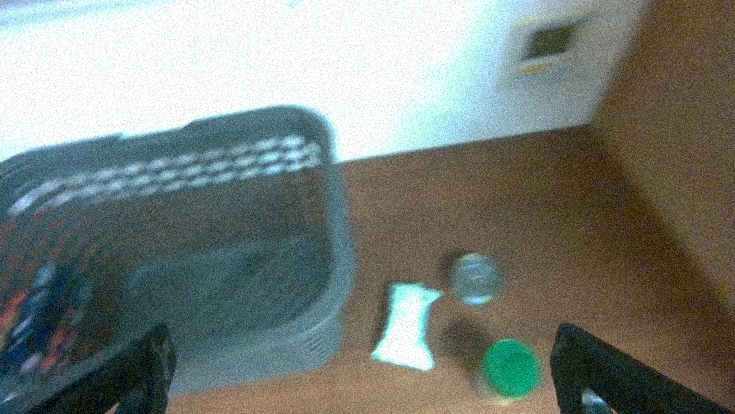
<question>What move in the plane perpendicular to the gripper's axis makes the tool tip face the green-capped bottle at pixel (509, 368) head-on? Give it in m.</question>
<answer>0.177 m to the right / 0.299 m down</answer>
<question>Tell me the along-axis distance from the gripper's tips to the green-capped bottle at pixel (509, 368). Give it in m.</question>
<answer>approximately 0.261 m</answer>
